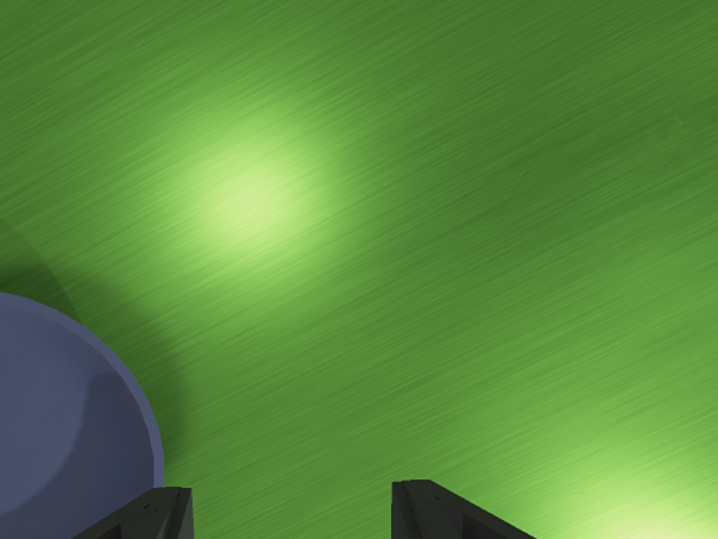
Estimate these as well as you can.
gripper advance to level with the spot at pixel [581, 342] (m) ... 0.090
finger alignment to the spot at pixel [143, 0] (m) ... 0.040 to the left, 0.096 up
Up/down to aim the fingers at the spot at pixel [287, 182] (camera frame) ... up
